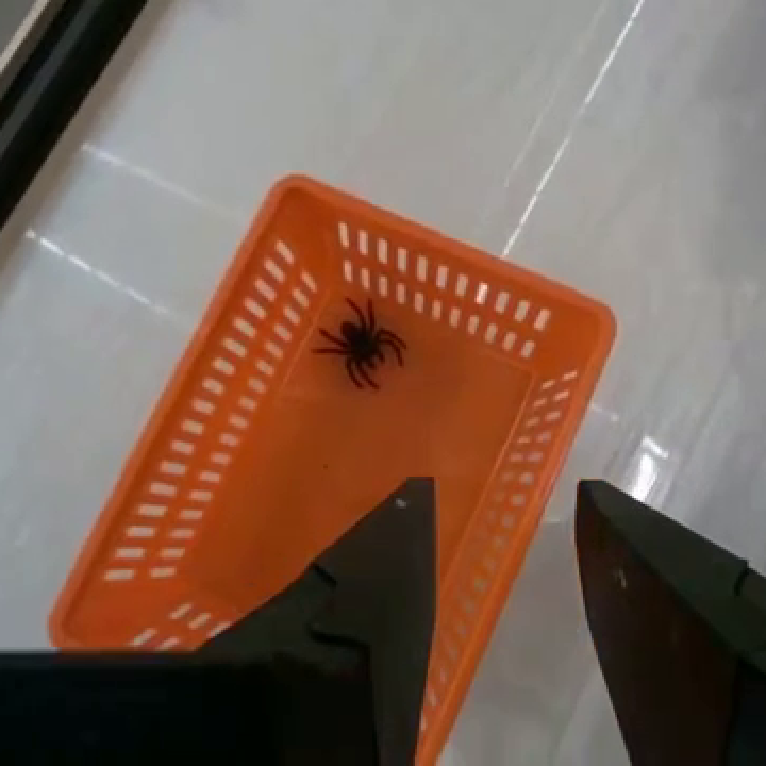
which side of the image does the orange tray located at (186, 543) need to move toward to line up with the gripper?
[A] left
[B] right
[B]

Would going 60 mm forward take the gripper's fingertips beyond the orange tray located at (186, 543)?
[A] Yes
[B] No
[B]

